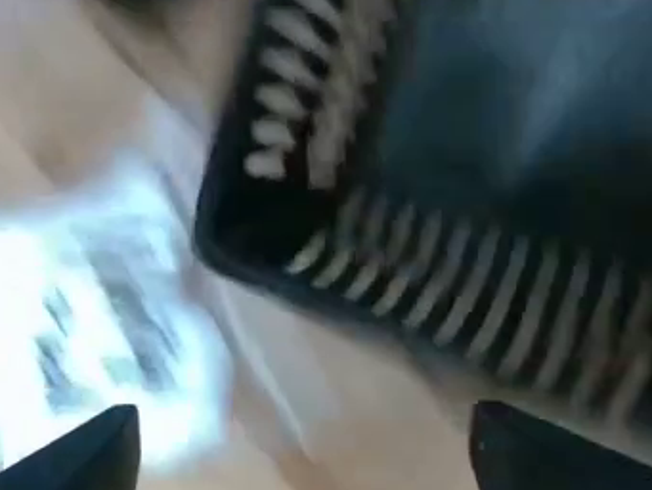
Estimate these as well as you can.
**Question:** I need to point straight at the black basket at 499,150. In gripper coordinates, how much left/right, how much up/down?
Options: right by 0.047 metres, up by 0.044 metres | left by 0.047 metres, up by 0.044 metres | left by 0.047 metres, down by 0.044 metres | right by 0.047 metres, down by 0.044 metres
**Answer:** right by 0.047 metres, up by 0.044 metres

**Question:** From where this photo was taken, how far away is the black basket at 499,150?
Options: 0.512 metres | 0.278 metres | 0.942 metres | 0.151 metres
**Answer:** 0.151 metres

